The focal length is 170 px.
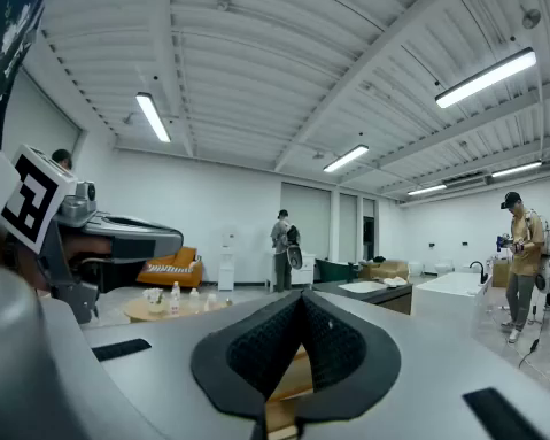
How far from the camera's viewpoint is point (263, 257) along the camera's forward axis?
12.712ft

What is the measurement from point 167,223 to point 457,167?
251.70 inches

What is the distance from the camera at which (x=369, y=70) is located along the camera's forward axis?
1.108 metres

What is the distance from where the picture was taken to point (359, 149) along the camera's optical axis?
2.275 meters

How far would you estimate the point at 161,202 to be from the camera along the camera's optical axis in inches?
133.42

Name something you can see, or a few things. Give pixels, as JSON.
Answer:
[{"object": "wooden rack", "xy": [288, 378]}]

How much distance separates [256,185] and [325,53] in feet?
9.912

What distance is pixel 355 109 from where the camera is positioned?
188.1 cm

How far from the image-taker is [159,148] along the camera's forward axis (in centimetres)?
329.0

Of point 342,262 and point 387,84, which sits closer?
point 387,84

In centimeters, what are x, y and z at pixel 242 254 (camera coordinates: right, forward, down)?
(-69.9, 376.5, 74.4)

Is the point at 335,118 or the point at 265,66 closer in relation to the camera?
the point at 265,66

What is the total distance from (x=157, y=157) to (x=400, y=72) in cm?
446.4

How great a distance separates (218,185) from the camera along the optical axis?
12.299 ft

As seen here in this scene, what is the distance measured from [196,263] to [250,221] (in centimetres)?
141.1

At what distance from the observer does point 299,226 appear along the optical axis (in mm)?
4309

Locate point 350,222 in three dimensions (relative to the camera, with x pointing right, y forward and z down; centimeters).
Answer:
(222.7, 480.7, 8.6)

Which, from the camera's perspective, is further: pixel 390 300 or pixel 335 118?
pixel 335 118
